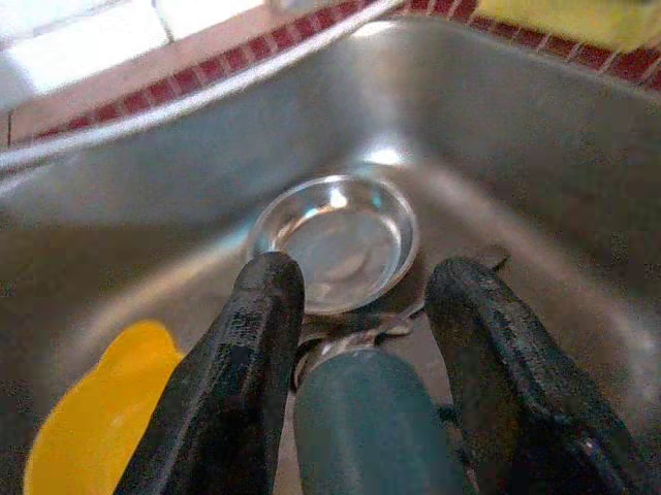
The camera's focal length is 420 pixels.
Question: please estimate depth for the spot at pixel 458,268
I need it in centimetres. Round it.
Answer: 9 cm.

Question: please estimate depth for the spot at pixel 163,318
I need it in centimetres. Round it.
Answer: 34 cm.

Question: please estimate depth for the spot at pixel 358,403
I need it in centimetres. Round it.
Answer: 22 cm.

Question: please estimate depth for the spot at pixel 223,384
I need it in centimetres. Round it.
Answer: 6 cm.

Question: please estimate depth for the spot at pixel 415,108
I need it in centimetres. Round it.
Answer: 35 cm.

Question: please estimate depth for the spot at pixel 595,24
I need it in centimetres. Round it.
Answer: 21 cm.

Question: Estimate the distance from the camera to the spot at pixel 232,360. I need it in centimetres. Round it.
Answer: 6 cm.

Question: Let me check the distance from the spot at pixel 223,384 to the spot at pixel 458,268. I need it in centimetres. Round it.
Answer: 6 cm.

